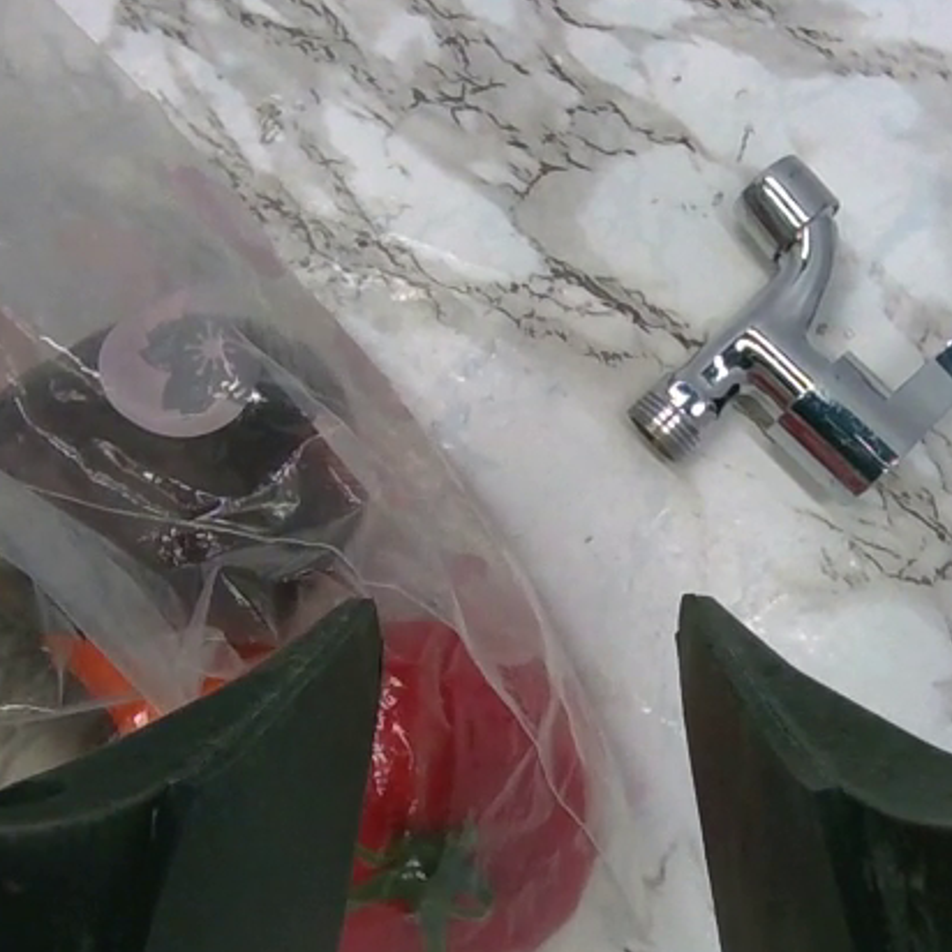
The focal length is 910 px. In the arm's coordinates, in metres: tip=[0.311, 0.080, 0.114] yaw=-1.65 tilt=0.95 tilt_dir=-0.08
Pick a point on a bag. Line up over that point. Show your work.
Bag: pixel (45, 278)
Where the gripper would land: (539, 596)
Offset right in the image ~ -0.139 m
Offset up in the image ~ 0.091 m
Image right, in the arm's axes = (cos(yaw), sin(yaw)) = (cos(-1.65), sin(-1.65)) = (-0.079, -0.997)
Image up, in the arm's axes = (-sin(yaw), cos(yaw)) = (0.997, -0.079)
Move = offset right * image right + offset up * image up = -0.139 * (-0.079, -0.997) + 0.091 * (0.997, -0.079) = (0.102, 0.131) m
Goal = tip + move = (0.311, 0.080) + (0.102, 0.131) = (0.413, 0.211) m
Distance to move = sqrt(0.102**2 + 0.131**2) = 0.166 m
Lined up before moving (within 0.02 m)? 0.166 >= 0.02, so no
